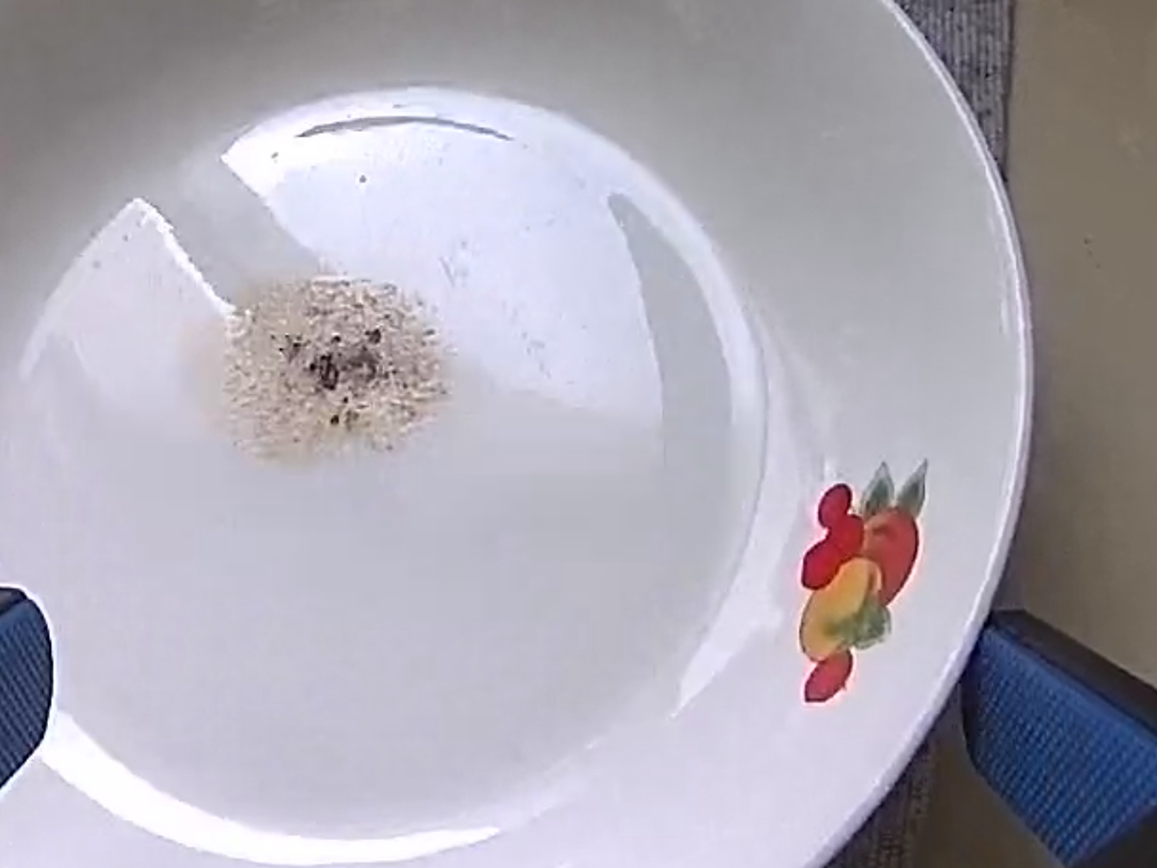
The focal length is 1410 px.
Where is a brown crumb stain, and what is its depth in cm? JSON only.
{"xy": [372, 389], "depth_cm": 20.5}
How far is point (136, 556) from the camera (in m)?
0.199
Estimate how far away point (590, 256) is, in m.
0.205
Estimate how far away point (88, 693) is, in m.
0.184
